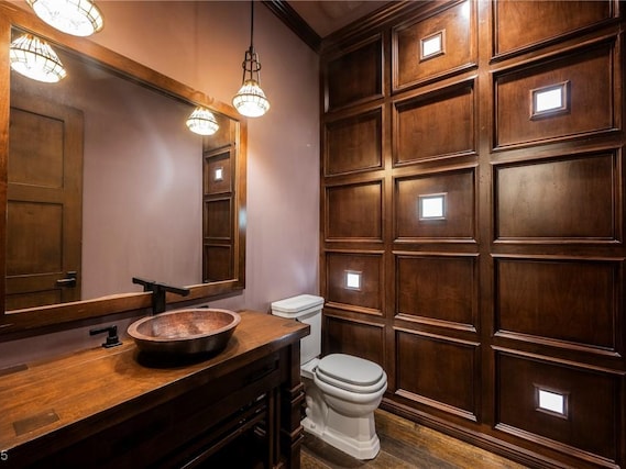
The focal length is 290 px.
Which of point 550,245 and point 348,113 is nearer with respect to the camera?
point 550,245

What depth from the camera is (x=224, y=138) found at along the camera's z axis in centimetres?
168

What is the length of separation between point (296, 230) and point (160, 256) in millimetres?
1033

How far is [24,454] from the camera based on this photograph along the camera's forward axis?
611mm

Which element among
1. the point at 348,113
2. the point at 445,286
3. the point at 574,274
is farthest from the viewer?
the point at 348,113

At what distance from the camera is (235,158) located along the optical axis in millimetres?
1729

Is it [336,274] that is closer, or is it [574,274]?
[574,274]

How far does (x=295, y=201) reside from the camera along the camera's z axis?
2.20m

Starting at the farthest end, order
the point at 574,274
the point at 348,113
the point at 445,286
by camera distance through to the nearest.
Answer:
the point at 348,113, the point at 445,286, the point at 574,274

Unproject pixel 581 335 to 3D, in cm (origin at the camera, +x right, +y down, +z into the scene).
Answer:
(135, 51, 156)

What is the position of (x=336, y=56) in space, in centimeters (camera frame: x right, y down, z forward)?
(18, -144, 240)

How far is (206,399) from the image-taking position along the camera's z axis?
1028 millimetres

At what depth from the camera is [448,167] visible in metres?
1.90

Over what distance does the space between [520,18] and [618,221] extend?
1.20 metres

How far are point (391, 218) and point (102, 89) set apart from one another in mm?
1774

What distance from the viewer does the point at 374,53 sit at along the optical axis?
2.22 m

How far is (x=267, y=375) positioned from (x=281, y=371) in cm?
9

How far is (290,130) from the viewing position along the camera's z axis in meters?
2.15

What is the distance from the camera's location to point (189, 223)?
60.8 inches

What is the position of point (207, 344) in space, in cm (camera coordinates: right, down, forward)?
(-38, 39, 102)

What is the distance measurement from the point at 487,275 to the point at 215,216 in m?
1.62

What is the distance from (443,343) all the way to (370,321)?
1.64 ft

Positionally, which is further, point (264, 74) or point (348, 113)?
point (348, 113)
